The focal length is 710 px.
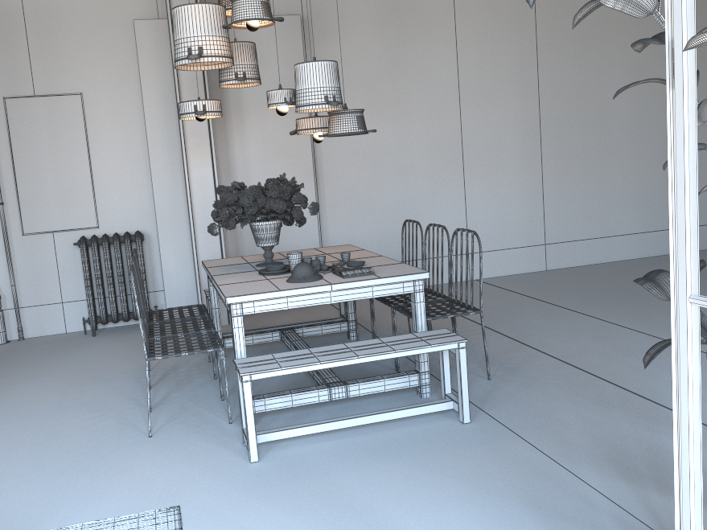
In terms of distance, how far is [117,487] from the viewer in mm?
3497

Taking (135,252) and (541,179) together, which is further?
(541,179)

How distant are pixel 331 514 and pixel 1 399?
10.3 feet

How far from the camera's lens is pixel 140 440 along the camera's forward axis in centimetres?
410

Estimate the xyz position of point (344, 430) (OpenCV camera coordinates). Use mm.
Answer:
(-50, 931, 4022)

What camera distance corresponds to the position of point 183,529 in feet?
9.99

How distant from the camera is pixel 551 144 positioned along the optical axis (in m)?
8.39

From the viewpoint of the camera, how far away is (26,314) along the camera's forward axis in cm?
701

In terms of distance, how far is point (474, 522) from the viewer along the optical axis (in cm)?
294

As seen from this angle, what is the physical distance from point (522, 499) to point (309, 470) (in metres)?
1.04

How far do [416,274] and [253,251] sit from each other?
341cm

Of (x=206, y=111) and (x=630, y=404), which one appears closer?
(x=630, y=404)

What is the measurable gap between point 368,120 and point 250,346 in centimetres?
301

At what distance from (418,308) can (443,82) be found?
4.27 m

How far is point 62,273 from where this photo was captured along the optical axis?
23.1ft

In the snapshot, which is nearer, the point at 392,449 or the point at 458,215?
the point at 392,449

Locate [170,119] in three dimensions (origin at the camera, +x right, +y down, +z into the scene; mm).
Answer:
(-1810, -1443, 7002)

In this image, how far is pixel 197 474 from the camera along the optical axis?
3589 millimetres

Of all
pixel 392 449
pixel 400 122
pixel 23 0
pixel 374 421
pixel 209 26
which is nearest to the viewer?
pixel 392 449

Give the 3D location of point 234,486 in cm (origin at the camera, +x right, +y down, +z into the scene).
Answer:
(-57, 106, 342)

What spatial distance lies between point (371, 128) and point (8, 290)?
408 centimetres

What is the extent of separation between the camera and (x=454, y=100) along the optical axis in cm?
799

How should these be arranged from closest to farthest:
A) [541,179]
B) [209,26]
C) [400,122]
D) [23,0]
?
1. [209,26]
2. [23,0]
3. [400,122]
4. [541,179]
